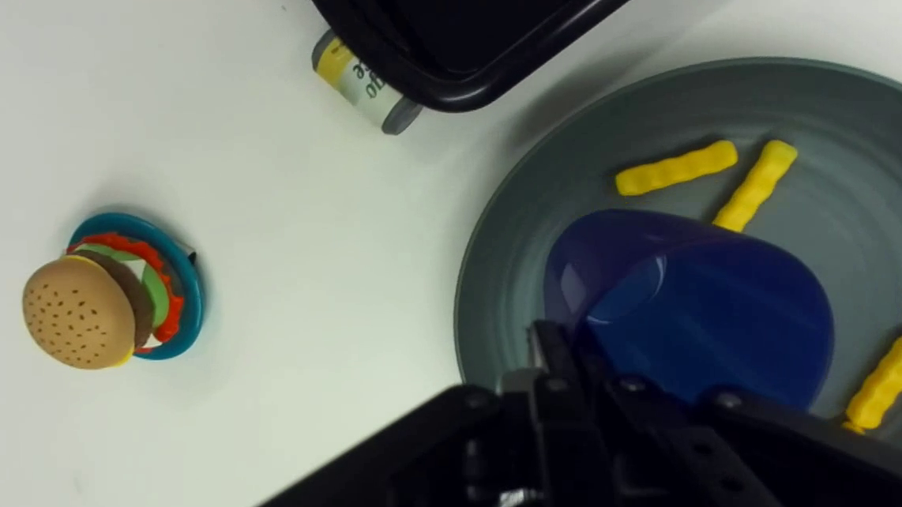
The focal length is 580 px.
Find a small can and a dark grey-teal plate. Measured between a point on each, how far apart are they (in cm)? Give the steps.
Small can: pixel (376, 99), depth ≈ 27.6 cm
Dark grey-teal plate: pixel (857, 212), depth ≈ 26.5 cm
Gap across the image ≈ 22.8 cm
Depth gap = 27.6 - 26.5 = 1.1 cm
Total distance = √(gap across the image² + depth gap²) = √(22.8² + 1.1²) = 22.8 cm
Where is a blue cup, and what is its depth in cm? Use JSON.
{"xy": [699, 305], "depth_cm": 20.3}
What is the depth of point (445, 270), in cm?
32.3
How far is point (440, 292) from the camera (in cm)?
32.8
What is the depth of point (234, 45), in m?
0.31
